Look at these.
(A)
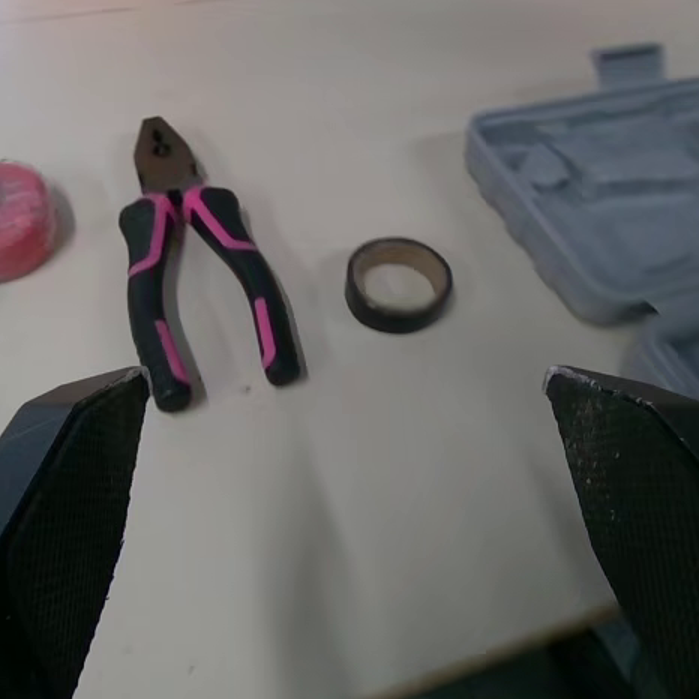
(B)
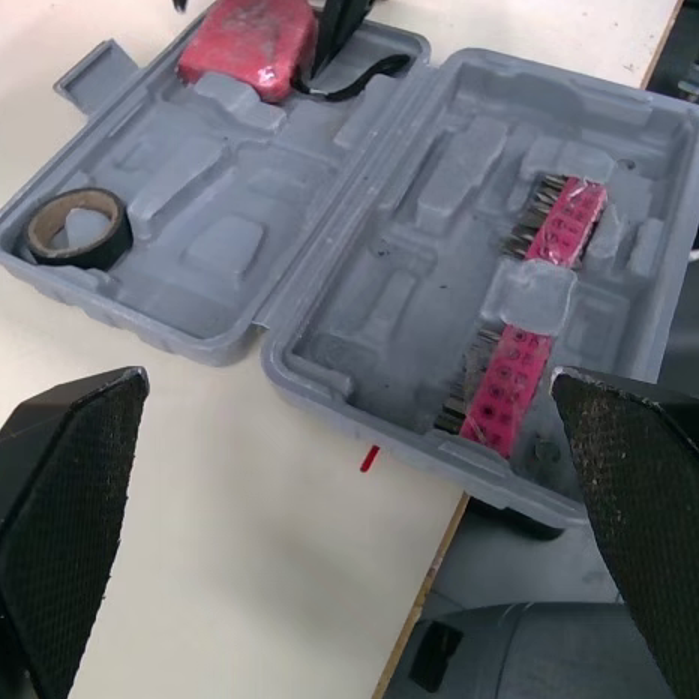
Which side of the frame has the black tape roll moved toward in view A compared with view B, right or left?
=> right
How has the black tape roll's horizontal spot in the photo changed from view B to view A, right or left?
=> right
